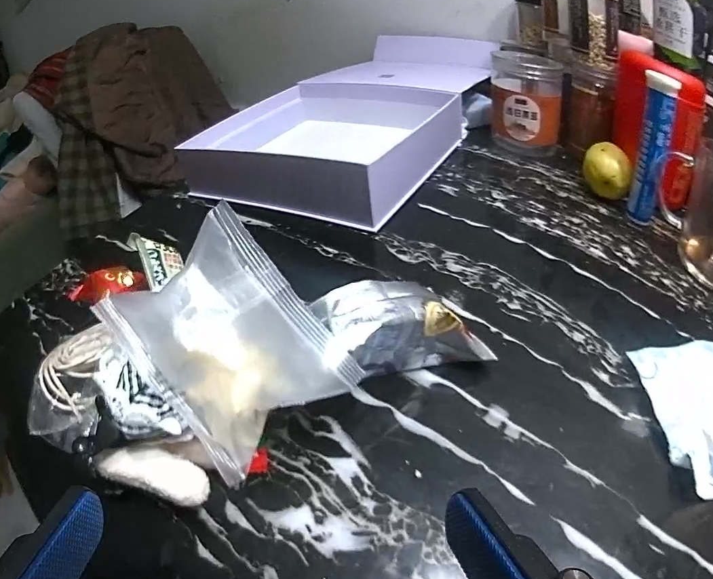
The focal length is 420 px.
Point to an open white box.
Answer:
(323, 152)

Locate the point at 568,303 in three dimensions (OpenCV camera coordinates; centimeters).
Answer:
(14.6, 0.3, 26.2)

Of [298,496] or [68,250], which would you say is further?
[68,250]

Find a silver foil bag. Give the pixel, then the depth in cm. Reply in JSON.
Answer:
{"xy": [398, 328], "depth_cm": 19.3}

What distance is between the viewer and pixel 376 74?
0.52 metres

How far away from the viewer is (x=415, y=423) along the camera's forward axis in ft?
0.66

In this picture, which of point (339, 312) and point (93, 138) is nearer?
point (339, 312)

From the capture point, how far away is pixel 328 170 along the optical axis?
314 mm

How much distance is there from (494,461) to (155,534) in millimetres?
170

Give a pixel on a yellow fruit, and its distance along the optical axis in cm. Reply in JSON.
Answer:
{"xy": [606, 170], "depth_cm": 34.1}

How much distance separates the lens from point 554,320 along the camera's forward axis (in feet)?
0.82

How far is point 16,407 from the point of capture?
221 mm

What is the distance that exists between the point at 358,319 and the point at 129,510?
5.95 inches

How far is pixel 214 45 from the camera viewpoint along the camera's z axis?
2.990 ft

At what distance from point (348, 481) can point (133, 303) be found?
12.6 centimetres

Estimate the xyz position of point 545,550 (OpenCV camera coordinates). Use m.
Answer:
(0.091, 0.109, 0.147)

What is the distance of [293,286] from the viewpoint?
28.9cm

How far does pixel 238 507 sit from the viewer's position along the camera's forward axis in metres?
0.17

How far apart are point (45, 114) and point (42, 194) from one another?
311 millimetres

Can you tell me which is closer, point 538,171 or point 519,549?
point 519,549
